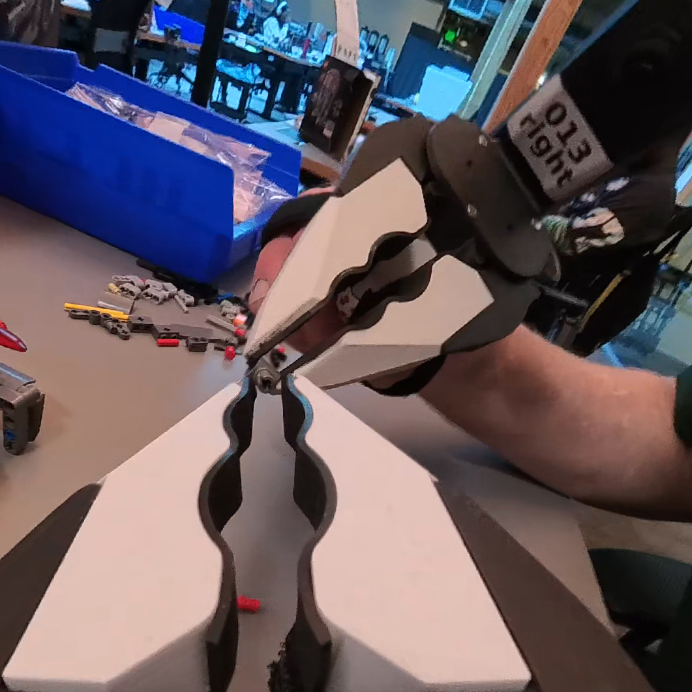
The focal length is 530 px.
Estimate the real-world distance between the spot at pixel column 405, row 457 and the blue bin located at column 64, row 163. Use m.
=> 0.447m
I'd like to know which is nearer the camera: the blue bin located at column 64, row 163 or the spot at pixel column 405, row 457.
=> the spot at pixel column 405, row 457
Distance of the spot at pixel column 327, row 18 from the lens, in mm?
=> 4990mm
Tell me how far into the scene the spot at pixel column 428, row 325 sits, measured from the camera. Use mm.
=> 189mm
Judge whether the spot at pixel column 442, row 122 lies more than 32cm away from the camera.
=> no
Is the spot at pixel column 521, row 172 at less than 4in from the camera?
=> no
